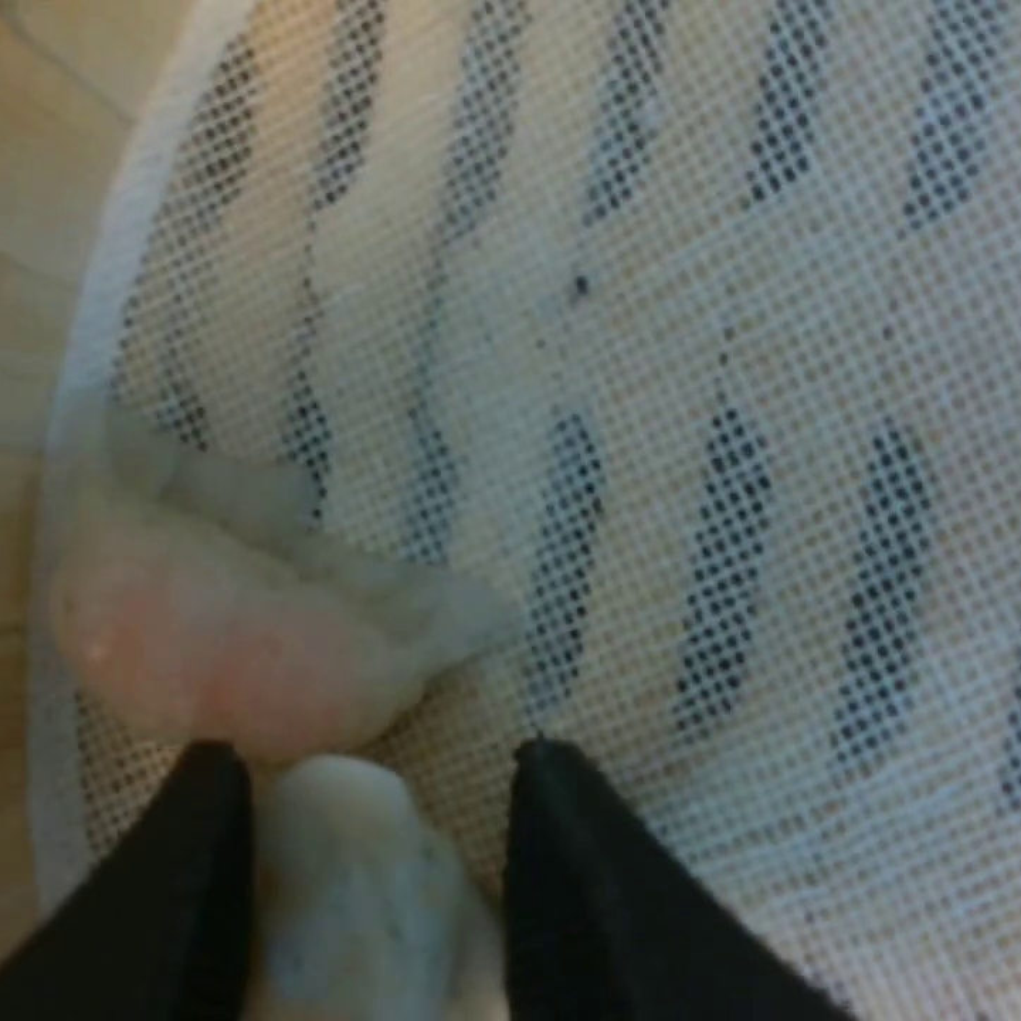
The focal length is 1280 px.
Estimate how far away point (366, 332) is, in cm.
11.7
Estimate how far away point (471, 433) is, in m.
0.11
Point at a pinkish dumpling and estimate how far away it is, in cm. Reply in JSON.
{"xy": [223, 640], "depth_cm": 11.4}
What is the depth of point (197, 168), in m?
0.12
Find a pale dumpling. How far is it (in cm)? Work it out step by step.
Position in the image: (350, 909)
Edges: (258, 888), (478, 888)
Size in pixels = 478 - 258 = 220 px
Real size: about 1.9 cm
Depth = focal length * real size / size in pixels = 1280 * 1.9 / 220 = 11.1 cm
